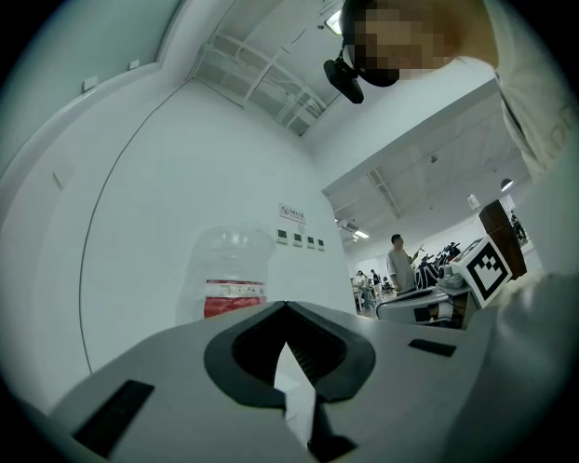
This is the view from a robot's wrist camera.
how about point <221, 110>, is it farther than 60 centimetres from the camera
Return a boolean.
True
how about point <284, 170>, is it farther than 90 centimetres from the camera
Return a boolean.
True
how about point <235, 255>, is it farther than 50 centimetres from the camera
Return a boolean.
False
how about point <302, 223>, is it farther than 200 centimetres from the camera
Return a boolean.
False
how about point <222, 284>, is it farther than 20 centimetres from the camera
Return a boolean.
True
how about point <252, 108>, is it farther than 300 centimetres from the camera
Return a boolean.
False
